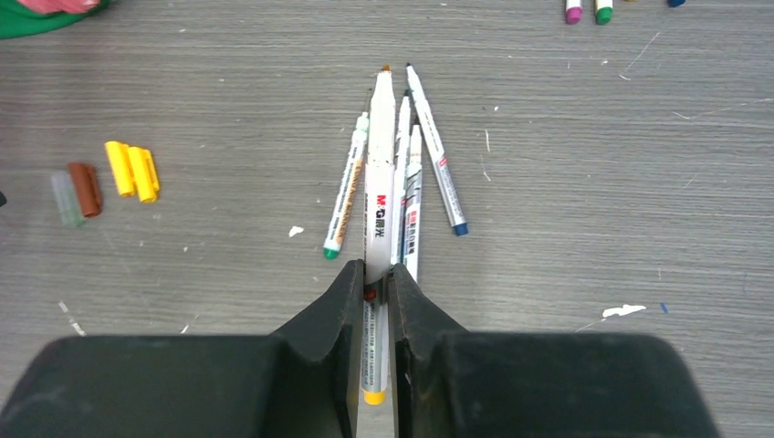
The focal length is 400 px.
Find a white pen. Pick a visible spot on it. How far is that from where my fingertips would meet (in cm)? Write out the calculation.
Where the fingertips would meet: pixel (374, 271), depth ≈ 14.9 cm
White pen: pixel (434, 143), depth ≈ 27.6 cm
Forward = object depth - fingertip depth = 27.6 - 14.9 = 12.7 cm
Right of the fingertips ≈ 3.9 cm
Down from the fingertips ≈ -7.4 cm
Total distance = √(forward² + right² + down²) = √(12.7² + 3.9² + (-7.4)²) = 15.2 cm
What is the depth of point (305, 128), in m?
0.292
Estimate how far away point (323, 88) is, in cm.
29.5
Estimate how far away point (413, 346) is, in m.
0.072
